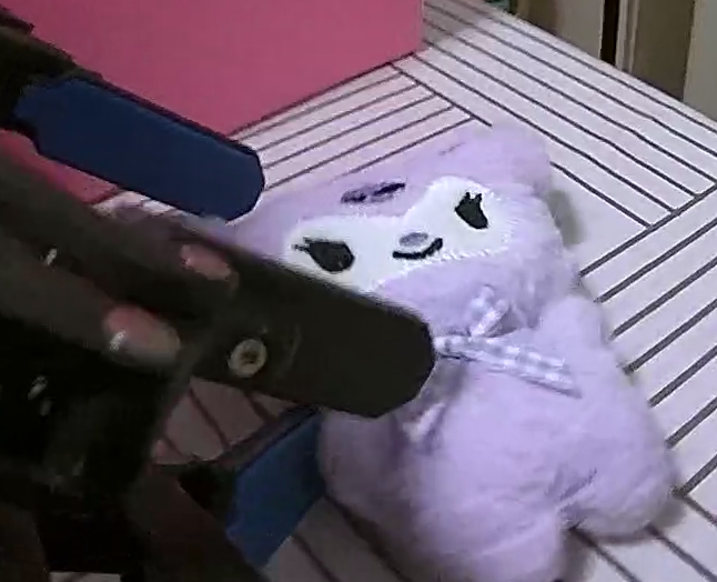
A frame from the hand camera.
please estimate depth for pixel (643, 324)
(Unit: millimeters) A rough figure will do. Spell it out.
=> One hundred eighty-five millimetres.
please estimate depth for pixel (623, 428)
(Unit: millimeters) A rough figure will do. Spell it out.
=> One hundred thirty-four millimetres.
please estimate depth for pixel (549, 499)
(Unit: millimeters) A rough figure will do. Spell it out.
=> One hundred thirty-one millimetres.
please estimate depth for pixel (406, 96)
(Unit: millimeters) A rough figure will do. Spell it out.
=> Two hundred seventy-one millimetres.
please estimate depth for pixel (302, 355)
(Unit: millimeters) A rough figure will do. Spell it out.
=> One hundred eight millimetres.
please estimate depth for pixel (41, 338)
(Unit: millimeters) A rough figure will do. Spell it out.
=> Sixty-seven millimetres.
How far does pixel (643, 324) sit from pixel (549, 499) in millimeters? A rough figure will do. Spell it out.
=> Seventy millimetres.
